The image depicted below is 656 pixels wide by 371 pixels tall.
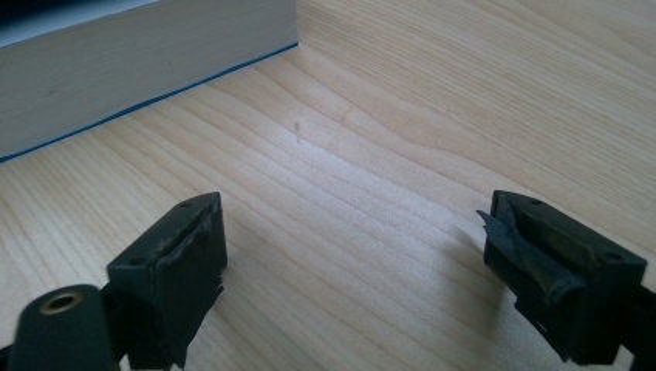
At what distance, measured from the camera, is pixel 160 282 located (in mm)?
59

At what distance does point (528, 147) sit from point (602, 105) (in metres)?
0.041

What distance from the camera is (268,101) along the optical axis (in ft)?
0.438

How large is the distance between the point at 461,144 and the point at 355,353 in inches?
3.19

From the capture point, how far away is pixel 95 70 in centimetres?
11.3

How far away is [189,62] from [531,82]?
139mm

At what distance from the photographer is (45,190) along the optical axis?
0.374ft

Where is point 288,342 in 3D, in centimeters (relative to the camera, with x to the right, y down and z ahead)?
(-1.1, 4.3, 9.2)

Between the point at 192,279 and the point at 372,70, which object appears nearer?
the point at 192,279

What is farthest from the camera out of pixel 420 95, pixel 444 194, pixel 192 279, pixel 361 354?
pixel 420 95

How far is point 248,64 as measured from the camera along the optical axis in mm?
143

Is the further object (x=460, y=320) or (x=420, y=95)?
(x=420, y=95)

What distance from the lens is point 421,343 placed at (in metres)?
0.093

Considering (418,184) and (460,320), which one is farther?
(418,184)

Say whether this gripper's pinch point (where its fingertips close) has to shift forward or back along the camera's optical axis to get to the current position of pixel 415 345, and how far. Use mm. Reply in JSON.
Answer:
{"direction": "back", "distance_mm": 20}

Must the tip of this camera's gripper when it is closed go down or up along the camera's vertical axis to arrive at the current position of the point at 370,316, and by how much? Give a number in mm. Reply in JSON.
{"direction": "down", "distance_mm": 31}

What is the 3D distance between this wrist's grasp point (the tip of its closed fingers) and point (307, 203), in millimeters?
16

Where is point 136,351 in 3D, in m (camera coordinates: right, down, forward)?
(-0.035, 0.030, 0.061)

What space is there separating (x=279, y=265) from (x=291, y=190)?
2.6cm

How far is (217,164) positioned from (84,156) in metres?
0.049

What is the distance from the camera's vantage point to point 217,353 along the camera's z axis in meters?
0.091

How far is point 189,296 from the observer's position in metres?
0.068

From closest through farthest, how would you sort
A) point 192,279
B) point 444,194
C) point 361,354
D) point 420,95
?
1. point 192,279
2. point 361,354
3. point 444,194
4. point 420,95

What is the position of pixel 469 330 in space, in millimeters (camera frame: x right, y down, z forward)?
(40, 41, 94)

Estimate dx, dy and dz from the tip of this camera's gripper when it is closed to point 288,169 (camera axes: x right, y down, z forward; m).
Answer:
(-0.023, -0.012, 0.006)

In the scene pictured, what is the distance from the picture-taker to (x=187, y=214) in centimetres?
7.4

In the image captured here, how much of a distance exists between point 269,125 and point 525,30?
126mm
